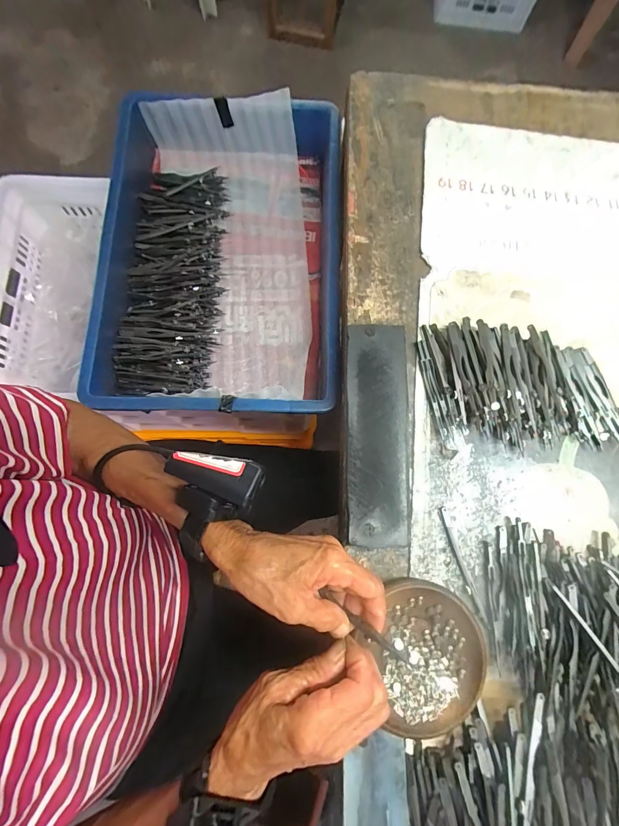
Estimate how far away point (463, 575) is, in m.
0.325
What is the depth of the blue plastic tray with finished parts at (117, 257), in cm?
45.8
